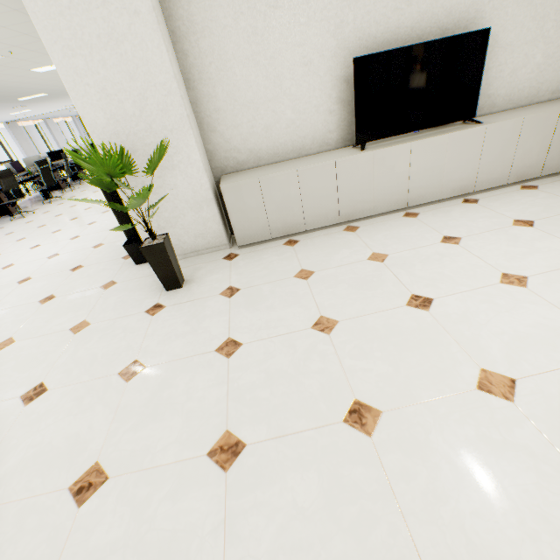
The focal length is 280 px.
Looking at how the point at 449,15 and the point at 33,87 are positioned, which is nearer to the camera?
the point at 449,15

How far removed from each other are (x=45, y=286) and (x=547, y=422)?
4974 mm

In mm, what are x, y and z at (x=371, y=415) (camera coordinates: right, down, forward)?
(493, 729, 1511)

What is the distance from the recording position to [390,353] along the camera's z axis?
71.6 inches

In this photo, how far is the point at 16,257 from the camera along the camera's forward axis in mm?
4895

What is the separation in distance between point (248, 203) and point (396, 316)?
2.02 m

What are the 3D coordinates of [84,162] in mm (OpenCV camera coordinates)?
(-1469, -884, 2104)

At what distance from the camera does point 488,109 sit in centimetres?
352

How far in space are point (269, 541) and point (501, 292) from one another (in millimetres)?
2159

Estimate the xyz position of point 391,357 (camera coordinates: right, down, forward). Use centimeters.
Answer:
(71, 49, 179)

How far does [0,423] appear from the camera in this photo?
6.35 ft

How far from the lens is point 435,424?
1.41 metres

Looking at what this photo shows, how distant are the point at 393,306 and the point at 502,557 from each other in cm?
141

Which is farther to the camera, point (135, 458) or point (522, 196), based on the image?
point (522, 196)

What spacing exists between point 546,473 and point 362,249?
212 cm

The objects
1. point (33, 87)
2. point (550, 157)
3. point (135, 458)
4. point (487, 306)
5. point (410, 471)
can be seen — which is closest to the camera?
point (410, 471)

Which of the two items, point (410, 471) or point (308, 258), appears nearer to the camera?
point (410, 471)

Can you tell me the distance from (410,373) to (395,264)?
3.99ft

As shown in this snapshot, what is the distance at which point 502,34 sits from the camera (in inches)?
123

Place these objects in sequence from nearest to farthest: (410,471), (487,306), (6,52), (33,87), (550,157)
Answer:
(410,471) → (487,306) → (550,157) → (6,52) → (33,87)

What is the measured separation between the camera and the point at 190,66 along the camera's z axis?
2.89 meters

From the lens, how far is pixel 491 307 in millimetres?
1977

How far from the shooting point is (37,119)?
726 inches
